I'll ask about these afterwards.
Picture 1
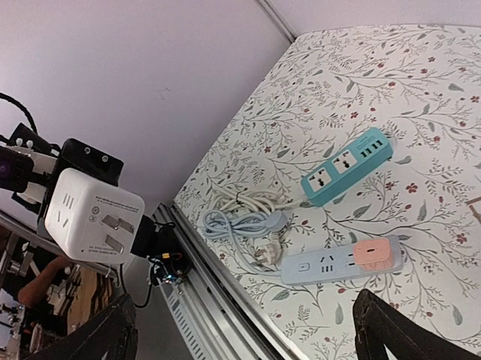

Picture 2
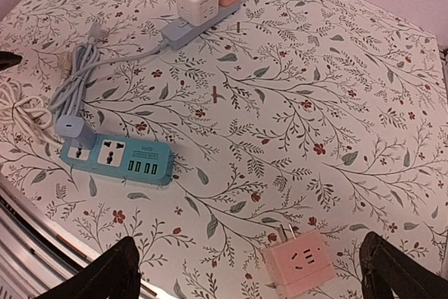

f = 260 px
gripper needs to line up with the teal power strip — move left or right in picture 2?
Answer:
Left
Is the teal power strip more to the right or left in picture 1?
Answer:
Right
